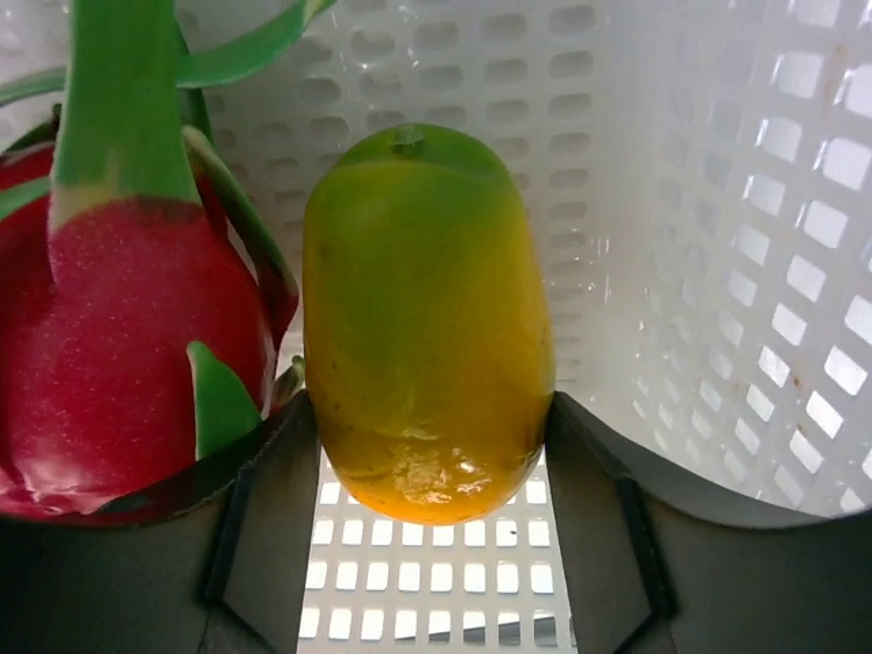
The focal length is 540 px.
Prompt: Fingertips to the yellow-orange fruit @ column 427, row 319: how far?
Response: About 46 millimeters.

